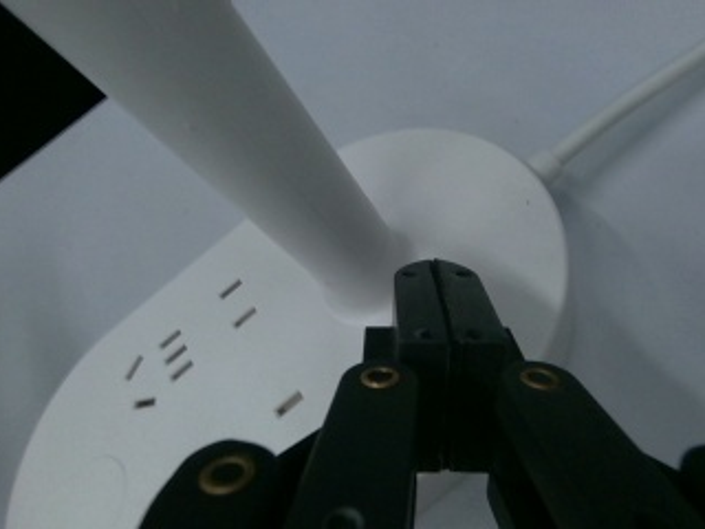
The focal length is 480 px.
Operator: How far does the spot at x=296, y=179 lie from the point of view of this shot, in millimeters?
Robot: 88 millimeters
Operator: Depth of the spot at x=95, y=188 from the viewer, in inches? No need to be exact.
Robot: 11 inches
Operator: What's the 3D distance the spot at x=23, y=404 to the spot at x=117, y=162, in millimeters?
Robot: 135 millimeters
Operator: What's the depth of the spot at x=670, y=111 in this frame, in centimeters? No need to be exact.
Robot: 15 centimeters
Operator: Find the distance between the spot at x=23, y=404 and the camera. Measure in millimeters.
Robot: 215 millimeters
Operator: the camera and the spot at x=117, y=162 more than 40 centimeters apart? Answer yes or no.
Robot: no
